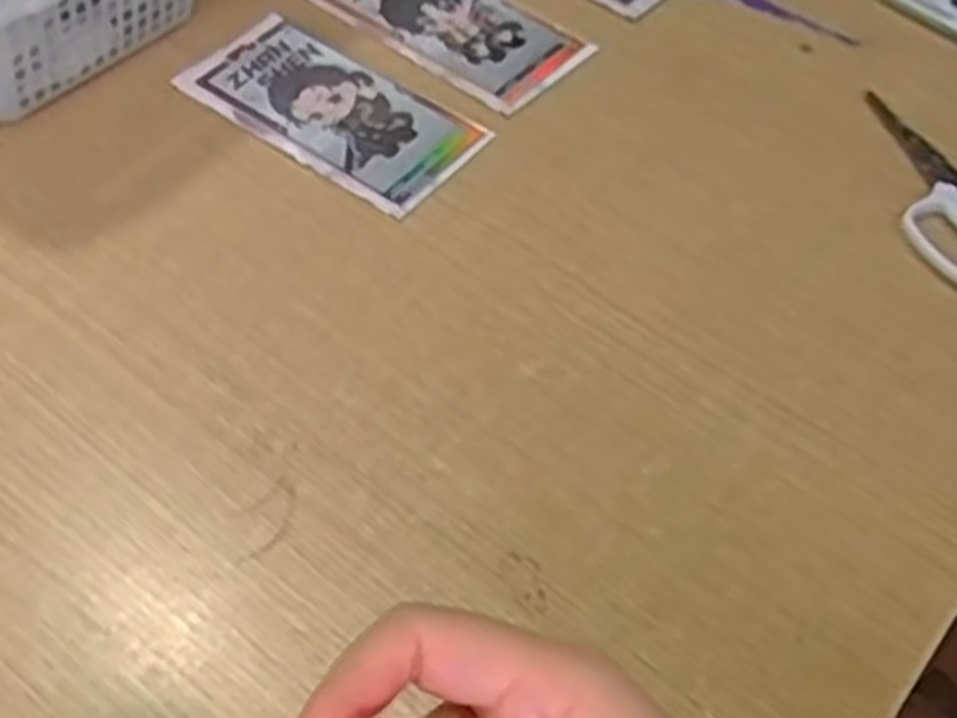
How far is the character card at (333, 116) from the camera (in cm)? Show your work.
Opposite edges: (212, 54), (446, 181)
Physical size ≈ 14.5 cm
Size in pixels = √((446 − 212)² + (181 − 54)²) = 266 px
Focal length ≈ 1080 px
Depth = focal length × physical size ÷ size in pixels = 1080 × 14.5 ÷ 266 = 58.9 cm
